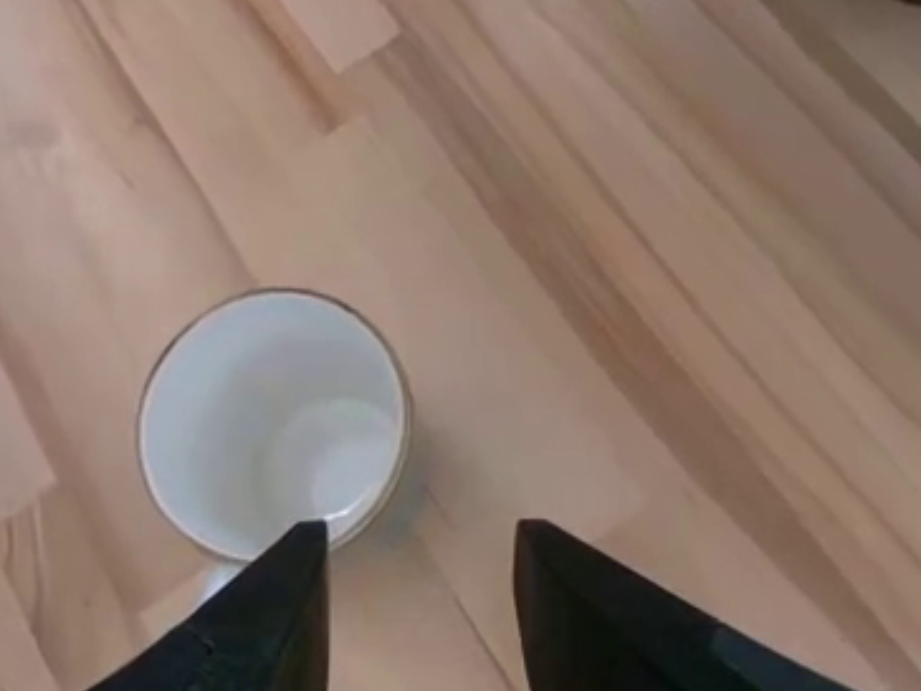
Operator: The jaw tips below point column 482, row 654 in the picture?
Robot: No.
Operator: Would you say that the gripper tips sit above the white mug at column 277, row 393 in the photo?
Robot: No.
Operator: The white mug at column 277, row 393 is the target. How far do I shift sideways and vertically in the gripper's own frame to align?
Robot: Move 0.042 m to the left and 0.054 m down.
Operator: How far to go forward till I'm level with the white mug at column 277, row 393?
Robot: The white mug at column 277, row 393: 0.215 m.
